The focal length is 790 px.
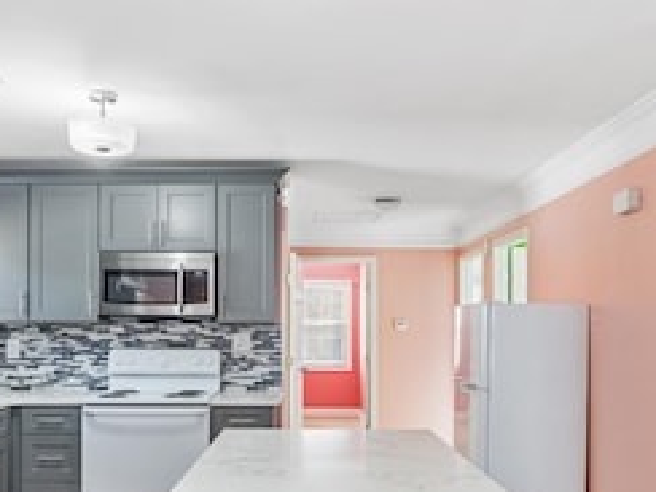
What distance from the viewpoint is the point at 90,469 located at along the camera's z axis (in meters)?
4.51

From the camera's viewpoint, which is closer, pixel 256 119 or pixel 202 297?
pixel 256 119

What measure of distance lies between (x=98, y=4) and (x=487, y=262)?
5088 millimetres

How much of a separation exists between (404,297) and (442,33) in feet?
18.8

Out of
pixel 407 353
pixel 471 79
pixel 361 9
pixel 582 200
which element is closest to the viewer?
pixel 361 9

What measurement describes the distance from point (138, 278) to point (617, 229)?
9.29ft

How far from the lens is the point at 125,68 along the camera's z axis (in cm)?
331

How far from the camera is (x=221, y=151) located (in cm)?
477

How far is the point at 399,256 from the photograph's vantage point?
860 cm

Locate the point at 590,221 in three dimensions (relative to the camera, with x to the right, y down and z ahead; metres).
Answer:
(1.47, -0.12, 4.54)

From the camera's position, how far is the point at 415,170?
17.7 feet

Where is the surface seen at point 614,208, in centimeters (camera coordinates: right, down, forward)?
(147, -17, 414)

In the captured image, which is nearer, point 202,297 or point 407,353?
point 202,297

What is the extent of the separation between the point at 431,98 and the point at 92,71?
1507mm

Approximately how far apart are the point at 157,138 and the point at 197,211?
0.78 meters

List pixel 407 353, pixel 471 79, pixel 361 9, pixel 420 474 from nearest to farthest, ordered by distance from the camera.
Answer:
pixel 420 474, pixel 361 9, pixel 471 79, pixel 407 353

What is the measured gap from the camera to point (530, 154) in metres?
4.91

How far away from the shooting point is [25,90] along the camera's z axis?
11.7ft

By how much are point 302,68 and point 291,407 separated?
3.65m

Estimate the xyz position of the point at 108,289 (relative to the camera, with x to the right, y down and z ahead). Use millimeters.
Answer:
(-1397, 289, 5006)

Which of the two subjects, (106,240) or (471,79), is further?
(106,240)

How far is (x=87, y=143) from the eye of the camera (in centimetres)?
345

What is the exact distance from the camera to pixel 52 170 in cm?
510
